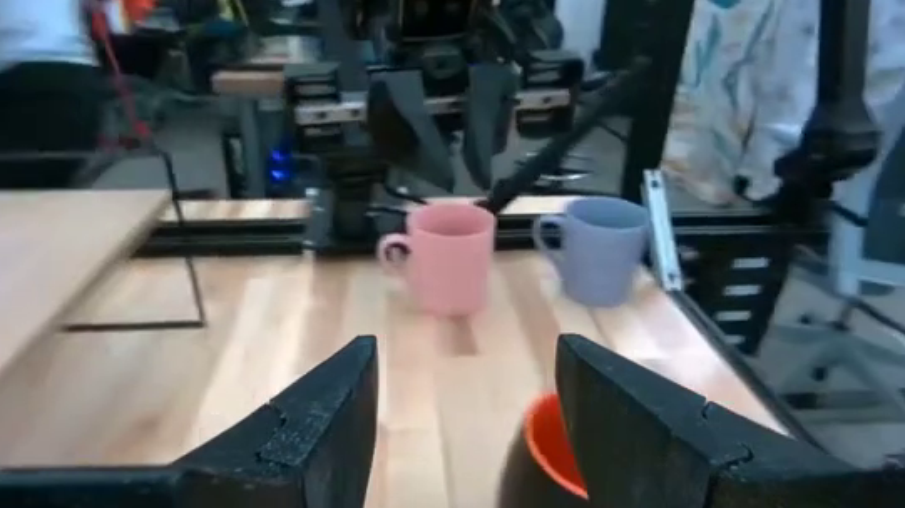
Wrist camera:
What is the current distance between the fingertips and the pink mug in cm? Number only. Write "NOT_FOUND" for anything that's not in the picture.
41.5
